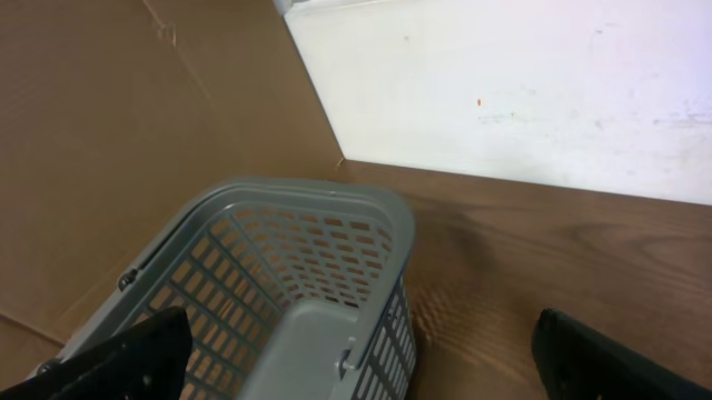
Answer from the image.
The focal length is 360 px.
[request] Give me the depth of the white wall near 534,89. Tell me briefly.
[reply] About 54.9 centimeters.
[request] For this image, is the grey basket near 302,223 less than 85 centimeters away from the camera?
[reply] yes
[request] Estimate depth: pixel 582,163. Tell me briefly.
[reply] About 59.7 centimeters from the camera.
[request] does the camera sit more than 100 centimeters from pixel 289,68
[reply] no
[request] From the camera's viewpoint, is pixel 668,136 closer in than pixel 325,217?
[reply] no
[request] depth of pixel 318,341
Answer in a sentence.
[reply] That's 55.6 centimeters.
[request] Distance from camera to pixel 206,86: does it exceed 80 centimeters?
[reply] no
